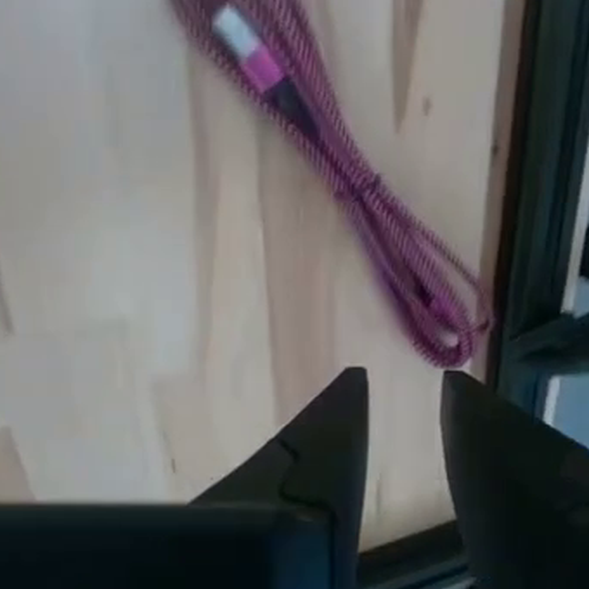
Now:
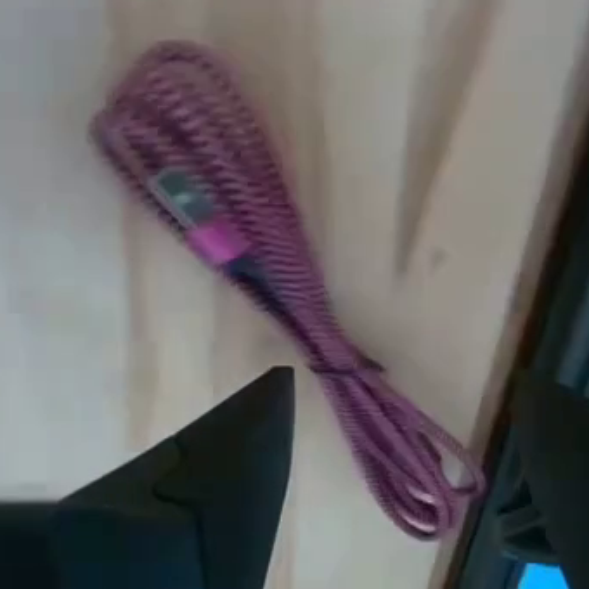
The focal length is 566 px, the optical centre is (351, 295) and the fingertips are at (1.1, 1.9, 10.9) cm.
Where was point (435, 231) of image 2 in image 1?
[422, 77]
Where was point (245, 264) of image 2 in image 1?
[281, 89]
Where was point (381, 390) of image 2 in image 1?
[398, 207]
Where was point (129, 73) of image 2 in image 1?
out of view
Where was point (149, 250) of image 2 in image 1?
[208, 108]
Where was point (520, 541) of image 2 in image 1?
[536, 356]
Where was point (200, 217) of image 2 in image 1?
[247, 50]
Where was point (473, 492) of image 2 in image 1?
[489, 327]
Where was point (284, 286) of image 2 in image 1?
[313, 106]
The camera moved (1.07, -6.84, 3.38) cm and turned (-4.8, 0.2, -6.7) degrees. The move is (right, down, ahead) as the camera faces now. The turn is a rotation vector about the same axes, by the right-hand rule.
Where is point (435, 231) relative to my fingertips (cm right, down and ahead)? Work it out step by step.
Same point in image 1: (422, 77)
Lens distortion: small
With the camera's turn undone = (422, 77) rotated by (4.8, -0.2, 6.7) degrees = (451, 31)
Shift in y = 31 − 231 = -200 px
Pixels from centre = 31 − 295 = -264 px
Depth = (focal length × move down − pixels from centre × move ahead) ÷ shift = (566 × (-6.84) − (-264) × 3.38) ÷ (-200) = (-3871.44 − (-892.32)) ÷ (-200) = -2979.12 ÷ (-200) = 14.9 cm
Right of the camera = (x − centre x) × depth ÷ focal length = (435 − 351) × 14.9 ÷ 566 = 2.2 cm
Down from the camera = (y − centre y) × depth ÷ focal length = (231 − 295) × 14.9 ÷ 566 = -1.7 cm
From the fingertips = (right, down, depth) − fingertips = (2.2, -1.7, 14.9) − (1.1, 1.9, 10.9) = (1.1, -3.6, 4.0) cm
Between the fingers? no
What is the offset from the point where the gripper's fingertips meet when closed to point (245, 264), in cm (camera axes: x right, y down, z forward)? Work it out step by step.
Same point in image 1: (281, 89)
Lens distortion: small
With the camera's turn undone = (281, 89) rotated by (4.8, -0.2, 6.7) degrees = (305, 26)
Shift in y = 26 − 264 = -238 px
Pixels from centre = 26 − 295 = -269 px
Depth = (focal length × move down − pixels from centre × move ahead) ÷ shift = (566 × (-6.84) − (-269) × 3.38) ÷ (-238) = (-3871.44 − (-909.22)) ÷ (-238) = -2962.22 ÷ (-238) = 12.4 cm
Right of the camera = (x − centre x) × depth ÷ focal length = (245 − 351) × 12.4 ÷ 566 = -2.3 cm
Down from the camera = (y − centre y) × depth ÷ focal length = (264 − 295) × 12.4 ÷ 566 = -0.7 cm
From the fingertips = (right, down, depth) − fingertips = (-2.3, -0.7, 12.4) − (1.1, 1.9, 10.9) = (-3.4, -2.6, 1.5) cm
Between the fingers? no
